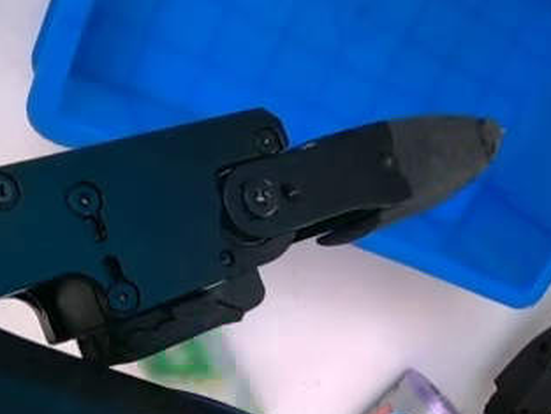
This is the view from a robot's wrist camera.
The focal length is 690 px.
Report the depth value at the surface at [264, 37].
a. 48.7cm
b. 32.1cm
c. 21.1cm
b

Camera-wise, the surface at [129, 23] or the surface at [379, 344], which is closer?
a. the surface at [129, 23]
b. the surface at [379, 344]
a

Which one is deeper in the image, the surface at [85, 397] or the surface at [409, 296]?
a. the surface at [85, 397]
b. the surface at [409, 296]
b

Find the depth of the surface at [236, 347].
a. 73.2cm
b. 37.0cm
b

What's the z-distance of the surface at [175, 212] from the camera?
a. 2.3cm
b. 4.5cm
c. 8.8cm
c

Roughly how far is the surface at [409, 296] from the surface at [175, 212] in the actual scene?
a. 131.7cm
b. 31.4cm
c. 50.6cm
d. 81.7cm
b

